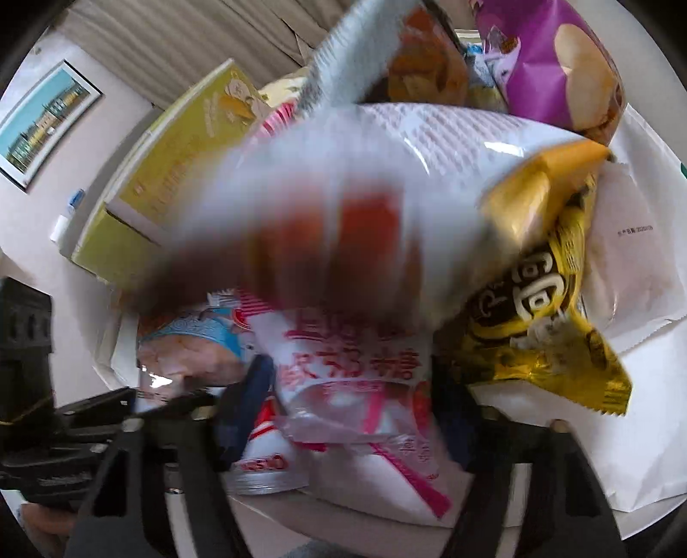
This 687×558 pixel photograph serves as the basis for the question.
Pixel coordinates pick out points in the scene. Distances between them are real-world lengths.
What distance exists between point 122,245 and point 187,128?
0.388 ft

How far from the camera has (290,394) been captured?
9.0 centimetres

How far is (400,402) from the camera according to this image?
3.34 inches

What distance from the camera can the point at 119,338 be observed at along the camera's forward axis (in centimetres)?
29.0

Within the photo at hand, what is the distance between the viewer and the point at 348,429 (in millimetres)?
80

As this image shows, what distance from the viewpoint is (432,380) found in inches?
3.60

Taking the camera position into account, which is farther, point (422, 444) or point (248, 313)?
point (248, 313)

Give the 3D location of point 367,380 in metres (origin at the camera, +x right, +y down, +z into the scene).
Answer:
(0.008, 0.030, 0.088)

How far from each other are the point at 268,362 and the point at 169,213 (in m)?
0.17

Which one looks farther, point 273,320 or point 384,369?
point 273,320

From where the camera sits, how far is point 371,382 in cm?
8.8

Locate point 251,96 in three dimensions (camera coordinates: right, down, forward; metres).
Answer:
(-0.116, -0.247, 0.249)

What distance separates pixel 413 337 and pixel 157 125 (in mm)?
267

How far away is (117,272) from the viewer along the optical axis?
0.19 meters

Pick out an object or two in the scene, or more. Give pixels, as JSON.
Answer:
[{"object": "gold wrapper", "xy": [541, 318]}]

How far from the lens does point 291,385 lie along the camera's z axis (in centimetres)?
9.2

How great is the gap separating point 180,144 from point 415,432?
0.862 feet

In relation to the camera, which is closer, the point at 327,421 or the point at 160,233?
the point at 327,421
